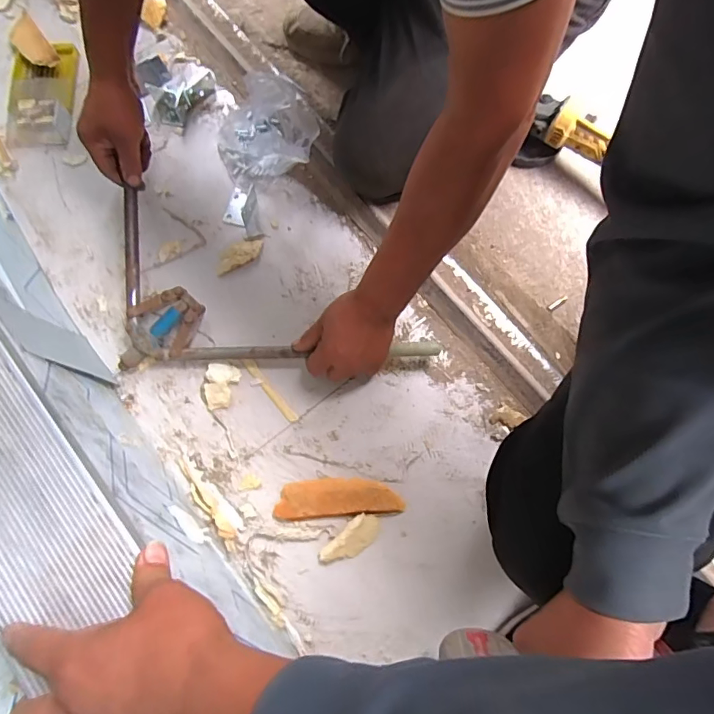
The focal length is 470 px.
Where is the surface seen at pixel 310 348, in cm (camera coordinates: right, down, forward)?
(-5.5, -1.1, 56.3)

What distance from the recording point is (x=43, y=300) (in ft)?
1.91

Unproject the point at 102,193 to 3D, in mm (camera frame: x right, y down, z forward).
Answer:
(-362, -234, 673)

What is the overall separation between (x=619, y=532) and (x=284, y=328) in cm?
44.8

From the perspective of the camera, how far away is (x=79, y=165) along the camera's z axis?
0.68m

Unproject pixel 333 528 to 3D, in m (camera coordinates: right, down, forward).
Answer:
(-0.027, 0.200, 0.544)

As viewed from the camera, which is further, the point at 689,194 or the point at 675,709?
the point at 689,194

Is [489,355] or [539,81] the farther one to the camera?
[489,355]

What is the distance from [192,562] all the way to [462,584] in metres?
0.30

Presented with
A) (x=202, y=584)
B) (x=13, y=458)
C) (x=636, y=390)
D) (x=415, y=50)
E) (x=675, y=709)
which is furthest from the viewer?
(x=415, y=50)

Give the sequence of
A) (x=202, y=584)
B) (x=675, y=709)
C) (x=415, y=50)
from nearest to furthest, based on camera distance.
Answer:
(x=675, y=709), (x=202, y=584), (x=415, y=50)

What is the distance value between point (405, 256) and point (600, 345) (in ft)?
0.65

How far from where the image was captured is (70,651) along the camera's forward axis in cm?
27.6

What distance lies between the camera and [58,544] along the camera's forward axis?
349mm

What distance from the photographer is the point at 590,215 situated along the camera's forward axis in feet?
2.39

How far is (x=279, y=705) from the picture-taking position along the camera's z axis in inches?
7.87

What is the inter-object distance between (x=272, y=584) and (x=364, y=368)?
268 mm

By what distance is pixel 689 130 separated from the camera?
0.24 metres

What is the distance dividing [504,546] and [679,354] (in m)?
0.24

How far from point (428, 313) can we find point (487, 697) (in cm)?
49.4

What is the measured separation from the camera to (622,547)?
0.932ft

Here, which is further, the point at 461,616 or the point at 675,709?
the point at 461,616

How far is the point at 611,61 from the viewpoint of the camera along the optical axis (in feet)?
1.99
